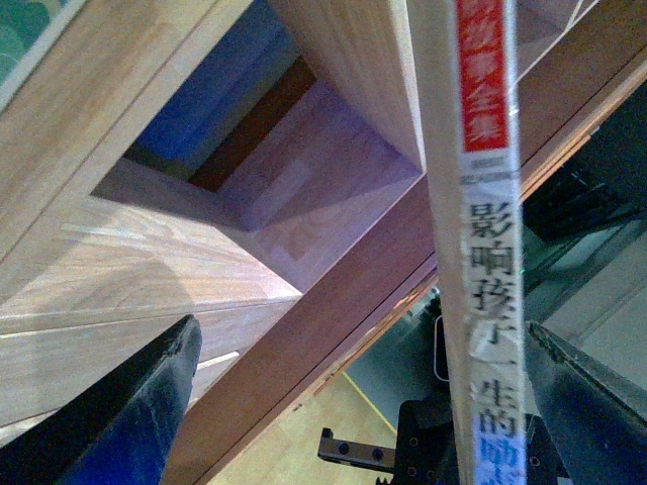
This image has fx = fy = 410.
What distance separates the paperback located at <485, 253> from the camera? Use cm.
7.2 centimetres
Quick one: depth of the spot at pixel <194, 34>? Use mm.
179 millimetres
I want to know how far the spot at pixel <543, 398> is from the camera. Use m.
0.090 metres
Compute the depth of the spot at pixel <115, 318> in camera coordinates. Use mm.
343 millimetres
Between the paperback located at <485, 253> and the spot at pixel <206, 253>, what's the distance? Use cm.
50.7 centimetres
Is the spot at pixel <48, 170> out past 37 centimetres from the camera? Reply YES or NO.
NO
